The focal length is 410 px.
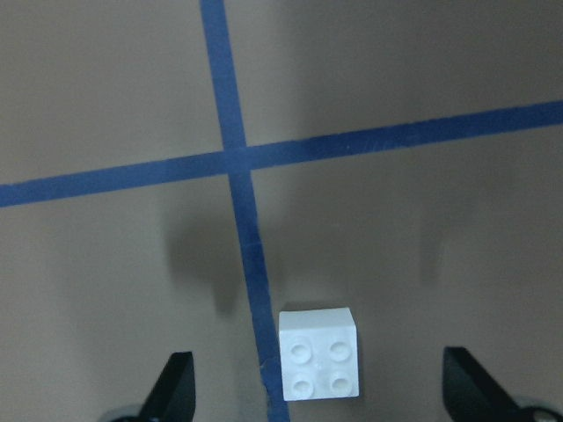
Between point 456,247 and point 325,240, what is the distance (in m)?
0.059

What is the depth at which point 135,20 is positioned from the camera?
0.555 ft

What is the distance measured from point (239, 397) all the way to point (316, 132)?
0.433 ft

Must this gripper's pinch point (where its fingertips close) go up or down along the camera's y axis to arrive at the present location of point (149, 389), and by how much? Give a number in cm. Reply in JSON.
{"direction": "down", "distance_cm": 2.8}

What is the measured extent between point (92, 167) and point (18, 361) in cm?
10.3

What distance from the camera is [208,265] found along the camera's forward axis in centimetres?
18.7

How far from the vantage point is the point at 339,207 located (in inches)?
7.13

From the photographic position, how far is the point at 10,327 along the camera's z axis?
193 mm

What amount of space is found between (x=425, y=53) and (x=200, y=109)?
3.83 inches

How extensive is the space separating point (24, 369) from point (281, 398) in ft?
0.411

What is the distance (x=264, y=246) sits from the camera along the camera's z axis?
18.5 cm

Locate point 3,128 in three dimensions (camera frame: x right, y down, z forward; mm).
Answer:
(-122, -37, 177)

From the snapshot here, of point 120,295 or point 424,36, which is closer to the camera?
point 424,36

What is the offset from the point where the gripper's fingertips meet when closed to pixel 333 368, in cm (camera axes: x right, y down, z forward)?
(0.8, 0.8, 1.0)

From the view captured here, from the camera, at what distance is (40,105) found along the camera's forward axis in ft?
0.577

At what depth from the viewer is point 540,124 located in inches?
6.80

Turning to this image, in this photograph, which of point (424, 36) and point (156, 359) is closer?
point (424, 36)

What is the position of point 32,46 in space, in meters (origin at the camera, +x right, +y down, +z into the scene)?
(-0.106, -0.071, 0.172)

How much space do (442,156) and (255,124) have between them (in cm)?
8.2

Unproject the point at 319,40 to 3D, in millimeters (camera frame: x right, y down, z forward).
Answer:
(15, -72, 169)

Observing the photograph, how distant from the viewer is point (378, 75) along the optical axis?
0.171 meters

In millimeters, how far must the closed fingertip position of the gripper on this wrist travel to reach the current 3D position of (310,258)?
44

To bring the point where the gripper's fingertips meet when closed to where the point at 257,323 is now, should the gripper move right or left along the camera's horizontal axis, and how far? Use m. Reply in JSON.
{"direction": "left", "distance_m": 0.025}

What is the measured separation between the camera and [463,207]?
7.10 inches
